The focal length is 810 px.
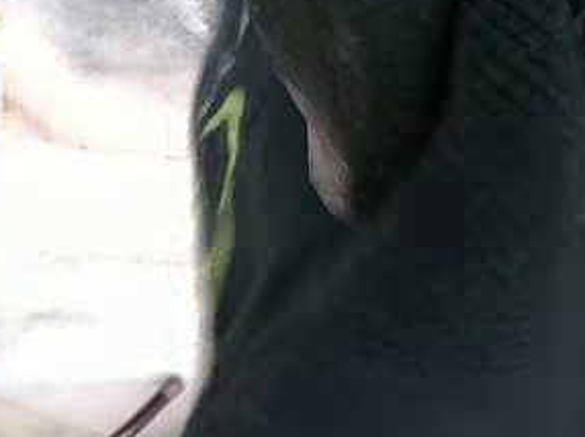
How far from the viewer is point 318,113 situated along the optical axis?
0.069 meters

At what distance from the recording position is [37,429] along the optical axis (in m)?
1.129

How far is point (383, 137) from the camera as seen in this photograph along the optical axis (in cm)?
6.4

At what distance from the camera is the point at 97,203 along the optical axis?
929 millimetres

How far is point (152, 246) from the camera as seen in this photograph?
962 mm

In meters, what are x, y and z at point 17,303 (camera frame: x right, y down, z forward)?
(-0.322, 0.103, 1.004)

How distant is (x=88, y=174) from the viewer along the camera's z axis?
910 millimetres

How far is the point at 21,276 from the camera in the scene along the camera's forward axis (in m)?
0.981

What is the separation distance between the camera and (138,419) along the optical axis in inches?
41.39

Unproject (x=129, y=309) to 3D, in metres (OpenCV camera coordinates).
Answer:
(-0.195, 0.113, 1.013)

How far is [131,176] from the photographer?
2.993 ft

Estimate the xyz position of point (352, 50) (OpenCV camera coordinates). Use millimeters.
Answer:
(5, -12, 62)
